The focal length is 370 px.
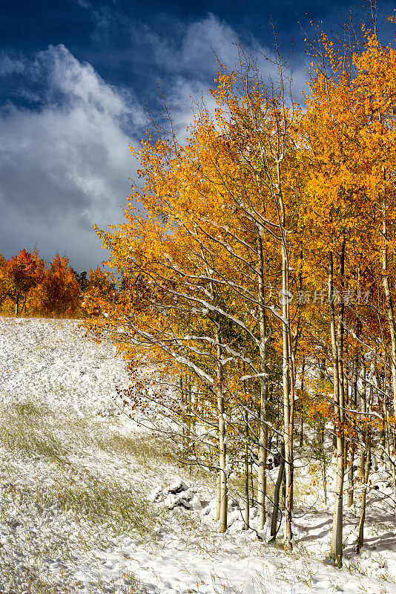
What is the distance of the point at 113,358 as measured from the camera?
26.7 m

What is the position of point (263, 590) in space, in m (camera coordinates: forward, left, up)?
(4.31, -0.78, -3.46)

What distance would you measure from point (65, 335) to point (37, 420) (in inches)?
556

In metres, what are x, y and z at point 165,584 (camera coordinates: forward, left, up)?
(4.66, 0.42, -3.67)

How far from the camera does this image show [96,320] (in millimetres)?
8883

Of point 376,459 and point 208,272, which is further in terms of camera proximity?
point 376,459

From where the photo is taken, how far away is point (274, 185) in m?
5.54

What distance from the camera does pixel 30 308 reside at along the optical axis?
49.8m

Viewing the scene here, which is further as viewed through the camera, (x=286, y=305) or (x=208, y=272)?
(x=208, y=272)

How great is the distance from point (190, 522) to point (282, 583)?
4.93m

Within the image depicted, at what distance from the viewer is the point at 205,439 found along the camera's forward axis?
32.2ft

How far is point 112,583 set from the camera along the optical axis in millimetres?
4703

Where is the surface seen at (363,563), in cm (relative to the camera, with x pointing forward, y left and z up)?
(819, -372, -598)

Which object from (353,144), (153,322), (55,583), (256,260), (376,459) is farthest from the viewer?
(376,459)

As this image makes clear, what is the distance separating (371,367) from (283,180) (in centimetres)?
607

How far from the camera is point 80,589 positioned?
14.9 ft

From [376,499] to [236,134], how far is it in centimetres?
1265

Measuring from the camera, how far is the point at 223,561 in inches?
209

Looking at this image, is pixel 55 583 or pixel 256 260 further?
pixel 256 260

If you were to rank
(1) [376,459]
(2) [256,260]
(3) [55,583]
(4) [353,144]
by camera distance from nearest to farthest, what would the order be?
1. (3) [55,583]
2. (4) [353,144]
3. (2) [256,260]
4. (1) [376,459]

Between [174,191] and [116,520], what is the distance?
716 centimetres

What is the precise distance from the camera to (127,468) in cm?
1238

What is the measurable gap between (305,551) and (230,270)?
5905 millimetres
